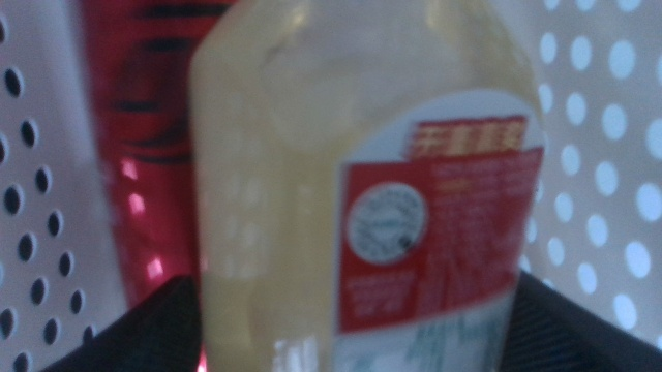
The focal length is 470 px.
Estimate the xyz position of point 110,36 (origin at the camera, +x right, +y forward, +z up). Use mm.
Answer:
(-73, 155, 49)

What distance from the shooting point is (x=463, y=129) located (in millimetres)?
143

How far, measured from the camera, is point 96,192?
172 millimetres

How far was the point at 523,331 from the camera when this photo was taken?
0.098 metres

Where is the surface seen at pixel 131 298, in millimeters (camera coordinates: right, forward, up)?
(-74, 176, -42)

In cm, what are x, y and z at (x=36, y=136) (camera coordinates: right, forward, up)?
(-9.6, 15.4, 1.6)

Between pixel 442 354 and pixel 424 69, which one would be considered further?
pixel 424 69

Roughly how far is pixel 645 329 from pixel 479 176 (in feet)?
0.423

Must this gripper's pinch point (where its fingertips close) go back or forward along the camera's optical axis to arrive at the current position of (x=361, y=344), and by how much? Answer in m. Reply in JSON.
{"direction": "back", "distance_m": 0.018}

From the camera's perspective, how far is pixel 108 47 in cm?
15.6

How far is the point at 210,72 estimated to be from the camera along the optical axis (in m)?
0.152

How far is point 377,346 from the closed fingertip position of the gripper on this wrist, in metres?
0.019

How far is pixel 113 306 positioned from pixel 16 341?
0.033m

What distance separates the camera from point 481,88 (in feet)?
0.531

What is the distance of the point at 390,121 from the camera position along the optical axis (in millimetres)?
134

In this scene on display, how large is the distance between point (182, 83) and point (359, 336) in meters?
0.105

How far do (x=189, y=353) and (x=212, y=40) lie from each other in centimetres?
9.8

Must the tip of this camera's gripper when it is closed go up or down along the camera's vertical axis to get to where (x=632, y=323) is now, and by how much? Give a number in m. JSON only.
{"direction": "down", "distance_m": 0.028}

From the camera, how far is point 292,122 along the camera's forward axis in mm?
132

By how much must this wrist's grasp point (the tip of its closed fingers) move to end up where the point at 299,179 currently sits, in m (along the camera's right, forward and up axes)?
(-0.012, 0.001, 0.033)

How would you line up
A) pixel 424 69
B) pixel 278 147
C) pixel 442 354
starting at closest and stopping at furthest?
1. pixel 442 354
2. pixel 278 147
3. pixel 424 69

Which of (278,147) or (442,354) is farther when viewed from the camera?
(278,147)

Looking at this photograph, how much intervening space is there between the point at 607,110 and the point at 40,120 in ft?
0.648

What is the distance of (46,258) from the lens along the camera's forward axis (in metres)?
0.158

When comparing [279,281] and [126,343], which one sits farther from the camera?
[279,281]

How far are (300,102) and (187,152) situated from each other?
1.94 inches

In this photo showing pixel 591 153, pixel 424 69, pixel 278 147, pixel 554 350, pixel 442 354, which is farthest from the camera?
pixel 591 153
